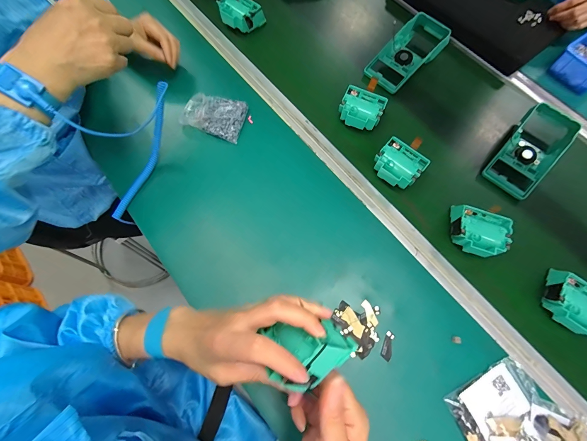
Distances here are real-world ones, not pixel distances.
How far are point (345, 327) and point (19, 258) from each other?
4.260 feet

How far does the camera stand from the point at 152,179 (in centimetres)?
45.5

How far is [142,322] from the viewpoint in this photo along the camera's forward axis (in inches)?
12.24

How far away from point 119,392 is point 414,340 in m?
0.353

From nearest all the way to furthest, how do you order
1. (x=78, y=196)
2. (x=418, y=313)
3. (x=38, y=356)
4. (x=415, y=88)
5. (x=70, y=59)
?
(x=38, y=356) < (x=70, y=59) < (x=418, y=313) < (x=78, y=196) < (x=415, y=88)

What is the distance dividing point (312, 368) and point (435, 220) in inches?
13.33

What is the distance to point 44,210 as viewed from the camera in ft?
1.558

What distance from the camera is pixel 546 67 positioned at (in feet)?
2.011

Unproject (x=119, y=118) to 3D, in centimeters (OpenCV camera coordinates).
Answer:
(-30.9, -18.1, 50.4)

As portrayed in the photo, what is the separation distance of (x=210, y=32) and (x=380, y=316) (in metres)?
0.623

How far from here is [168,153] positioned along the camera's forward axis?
0.469 meters

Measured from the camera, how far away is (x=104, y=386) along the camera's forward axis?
0.261m

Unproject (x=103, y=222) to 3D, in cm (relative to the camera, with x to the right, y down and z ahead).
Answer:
(-39.5, 0.5, 58.9)

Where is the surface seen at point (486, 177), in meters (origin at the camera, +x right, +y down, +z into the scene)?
(0.339, -0.076, 0.500)

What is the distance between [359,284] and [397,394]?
14.3 cm

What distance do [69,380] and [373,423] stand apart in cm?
33.2

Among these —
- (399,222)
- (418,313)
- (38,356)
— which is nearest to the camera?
(38,356)

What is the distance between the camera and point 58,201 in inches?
18.74

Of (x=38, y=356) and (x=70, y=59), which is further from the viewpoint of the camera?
(x=70, y=59)

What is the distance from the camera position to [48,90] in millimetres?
278

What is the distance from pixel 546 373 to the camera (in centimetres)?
38.2

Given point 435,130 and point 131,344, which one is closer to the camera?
point 131,344

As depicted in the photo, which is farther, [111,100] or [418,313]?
[111,100]
